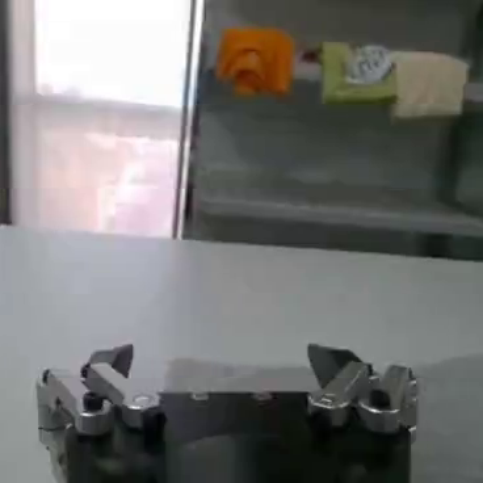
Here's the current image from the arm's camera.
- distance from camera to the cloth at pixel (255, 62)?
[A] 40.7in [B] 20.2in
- A
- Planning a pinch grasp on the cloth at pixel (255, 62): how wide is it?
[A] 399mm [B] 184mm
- B
